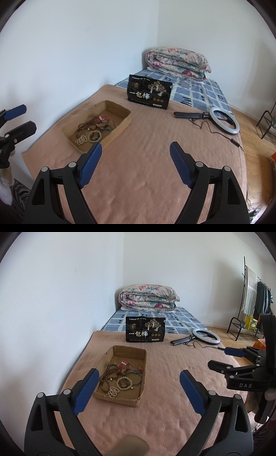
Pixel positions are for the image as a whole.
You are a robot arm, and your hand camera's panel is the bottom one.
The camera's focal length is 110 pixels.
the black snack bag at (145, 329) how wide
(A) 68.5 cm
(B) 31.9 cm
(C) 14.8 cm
(C)
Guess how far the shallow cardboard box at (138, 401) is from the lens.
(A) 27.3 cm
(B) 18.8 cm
(A)
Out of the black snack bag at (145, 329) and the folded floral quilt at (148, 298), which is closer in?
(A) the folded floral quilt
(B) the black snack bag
(B)
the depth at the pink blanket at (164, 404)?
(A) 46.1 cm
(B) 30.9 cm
(B)
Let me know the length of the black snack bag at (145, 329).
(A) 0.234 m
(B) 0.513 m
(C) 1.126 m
(A)
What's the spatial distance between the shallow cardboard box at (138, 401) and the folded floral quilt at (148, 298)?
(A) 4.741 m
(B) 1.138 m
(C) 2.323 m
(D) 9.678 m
(B)
